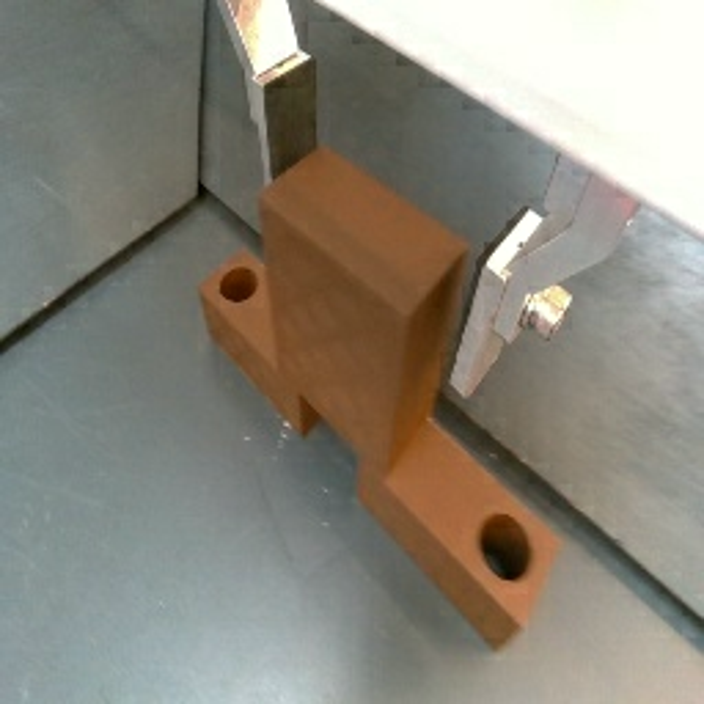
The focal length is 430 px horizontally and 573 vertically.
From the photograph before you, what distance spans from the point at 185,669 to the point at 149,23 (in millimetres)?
275

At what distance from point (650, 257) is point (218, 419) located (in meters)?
0.200

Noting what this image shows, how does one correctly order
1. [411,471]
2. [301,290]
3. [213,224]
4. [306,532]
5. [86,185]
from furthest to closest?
[213,224] → [86,185] → [306,532] → [411,471] → [301,290]

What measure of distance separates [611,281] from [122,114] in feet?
0.904

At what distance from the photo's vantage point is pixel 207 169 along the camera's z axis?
0.954 ft

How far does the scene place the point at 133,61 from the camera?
26.3cm

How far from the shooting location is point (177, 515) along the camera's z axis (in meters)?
0.189

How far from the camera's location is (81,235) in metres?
0.249

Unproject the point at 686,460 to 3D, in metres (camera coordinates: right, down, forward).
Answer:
(0.136, 0.031, 0.169)

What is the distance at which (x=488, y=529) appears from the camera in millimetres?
170

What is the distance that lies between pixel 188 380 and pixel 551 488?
183mm

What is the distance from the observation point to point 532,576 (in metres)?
0.149

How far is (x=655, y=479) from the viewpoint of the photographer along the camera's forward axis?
6.84 inches

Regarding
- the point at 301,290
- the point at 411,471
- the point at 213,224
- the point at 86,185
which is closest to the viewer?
the point at 301,290

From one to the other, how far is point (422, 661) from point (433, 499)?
0.048 metres

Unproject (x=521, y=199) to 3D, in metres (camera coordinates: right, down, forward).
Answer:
(0.083, -0.054, 0.200)

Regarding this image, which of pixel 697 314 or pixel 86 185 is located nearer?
pixel 697 314

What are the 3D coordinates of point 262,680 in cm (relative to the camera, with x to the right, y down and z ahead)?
(-3.0, 9.1, 16.0)

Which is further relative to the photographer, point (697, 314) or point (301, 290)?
point (697, 314)

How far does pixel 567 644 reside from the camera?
0.168 metres

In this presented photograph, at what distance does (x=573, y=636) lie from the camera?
169mm

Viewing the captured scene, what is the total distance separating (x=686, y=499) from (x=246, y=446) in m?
0.187

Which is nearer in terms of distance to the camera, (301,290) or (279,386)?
(301,290)
